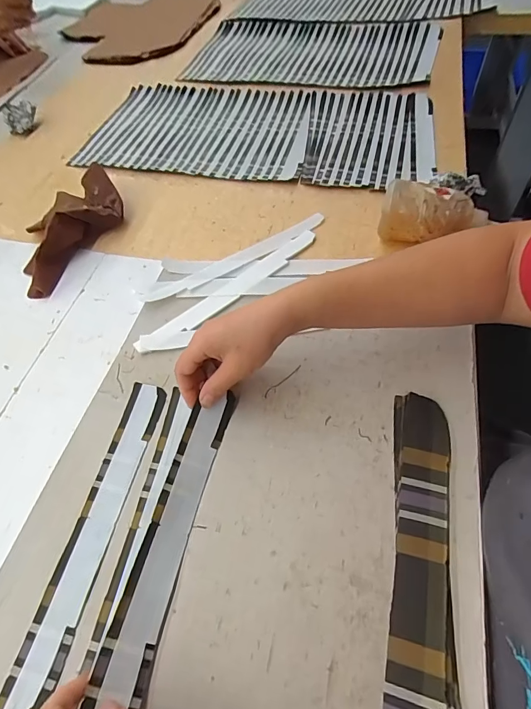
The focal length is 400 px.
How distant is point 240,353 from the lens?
338 millimetres

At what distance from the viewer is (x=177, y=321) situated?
454 millimetres

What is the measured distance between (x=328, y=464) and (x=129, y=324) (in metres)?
0.27

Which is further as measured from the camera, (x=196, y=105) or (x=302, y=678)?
(x=196, y=105)

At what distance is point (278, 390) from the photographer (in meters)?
0.40

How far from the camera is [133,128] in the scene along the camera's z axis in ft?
2.31

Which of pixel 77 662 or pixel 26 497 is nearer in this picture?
pixel 77 662

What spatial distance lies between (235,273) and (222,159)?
10.07 inches

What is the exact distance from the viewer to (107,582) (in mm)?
316

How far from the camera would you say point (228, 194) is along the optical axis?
580 mm

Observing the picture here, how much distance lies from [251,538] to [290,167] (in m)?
0.51

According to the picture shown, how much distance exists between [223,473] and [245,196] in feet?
1.31

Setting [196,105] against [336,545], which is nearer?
[336,545]

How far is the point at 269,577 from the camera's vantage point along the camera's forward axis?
0.31m

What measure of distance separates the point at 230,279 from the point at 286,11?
844 millimetres

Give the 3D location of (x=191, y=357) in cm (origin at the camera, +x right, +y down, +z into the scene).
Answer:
(-6.5, 0.3, 35.4)

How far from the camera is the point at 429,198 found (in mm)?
442

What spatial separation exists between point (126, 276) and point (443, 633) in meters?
0.47

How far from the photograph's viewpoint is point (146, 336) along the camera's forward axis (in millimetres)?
439

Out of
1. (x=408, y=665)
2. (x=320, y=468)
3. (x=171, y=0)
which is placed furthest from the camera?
(x=171, y=0)

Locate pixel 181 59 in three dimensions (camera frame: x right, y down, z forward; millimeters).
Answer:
(-178, -626, 857)

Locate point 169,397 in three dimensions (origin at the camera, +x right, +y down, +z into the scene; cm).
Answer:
(-9.7, 4.3, 40.5)

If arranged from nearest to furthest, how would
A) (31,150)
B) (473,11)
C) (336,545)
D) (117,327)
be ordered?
(336,545) → (117,327) → (31,150) → (473,11)
